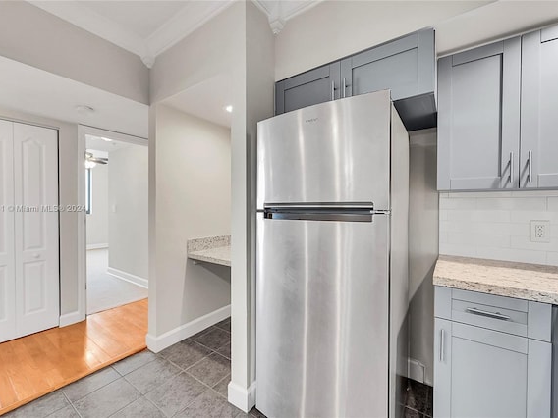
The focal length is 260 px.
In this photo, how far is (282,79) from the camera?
1922mm

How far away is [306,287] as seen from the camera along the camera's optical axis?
4.52 ft

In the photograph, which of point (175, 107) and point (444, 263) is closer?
point (444, 263)

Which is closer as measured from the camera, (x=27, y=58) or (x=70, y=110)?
(x=27, y=58)

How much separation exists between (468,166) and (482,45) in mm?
696

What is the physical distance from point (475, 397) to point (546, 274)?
2.39ft

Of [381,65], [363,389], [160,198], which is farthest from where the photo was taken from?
[160,198]

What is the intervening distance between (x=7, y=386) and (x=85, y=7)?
2.74 metres

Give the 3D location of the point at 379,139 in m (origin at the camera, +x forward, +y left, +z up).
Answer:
(1.18, -0.44, 0.31)

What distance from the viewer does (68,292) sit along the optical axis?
9.21 ft

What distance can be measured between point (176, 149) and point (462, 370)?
8.45ft

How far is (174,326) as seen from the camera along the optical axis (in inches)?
96.7

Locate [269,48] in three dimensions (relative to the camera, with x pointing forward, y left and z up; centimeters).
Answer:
(191, 7, 117)

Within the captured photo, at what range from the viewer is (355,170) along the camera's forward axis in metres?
1.24

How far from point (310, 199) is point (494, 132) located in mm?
1138

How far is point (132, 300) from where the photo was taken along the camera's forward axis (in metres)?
3.49

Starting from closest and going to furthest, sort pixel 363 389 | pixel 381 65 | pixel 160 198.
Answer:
pixel 363 389, pixel 381 65, pixel 160 198

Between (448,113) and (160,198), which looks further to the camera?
(160,198)

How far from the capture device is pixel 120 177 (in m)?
4.43

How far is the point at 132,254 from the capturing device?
4234 millimetres

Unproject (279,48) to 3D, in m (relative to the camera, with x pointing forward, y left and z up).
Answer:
(1.95, 0.00, 1.19)

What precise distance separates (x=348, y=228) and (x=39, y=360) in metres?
2.72

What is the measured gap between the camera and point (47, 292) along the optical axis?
2664mm
